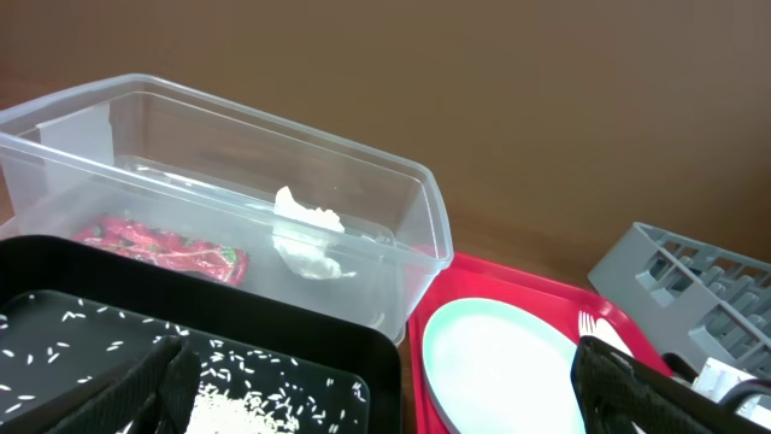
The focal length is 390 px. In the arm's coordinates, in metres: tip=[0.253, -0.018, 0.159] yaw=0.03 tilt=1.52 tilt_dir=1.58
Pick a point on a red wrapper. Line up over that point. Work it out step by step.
Red wrapper: pixel (157, 246)
Going straight down, the gripper lands: below the image
Gap right in the image ≈ -0.142 m
Gap up in the image ≈ 0.197 m
Image right, in the arm's axes = (cos(yaw), sin(yaw)) = (cos(0.03), sin(0.03)) = (1.000, 0.030)
Image up, in the arm's axes = (-sin(yaw), cos(yaw)) = (-0.030, 1.000)
Move = gap right * image right + gap up * image up = -0.142 * (1.000, 0.030) + 0.197 * (-0.030, 1.000) = (-0.148, 0.193) m
New position = tip + move = (0.253, -0.018) + (-0.148, 0.193) = (0.105, 0.175) m
Length of the move = sqrt((-0.148)^2 + 0.193^2) = 0.243 m
Lined up to begin with (within 0.02 m)? 0.243 >= 0.02, so no
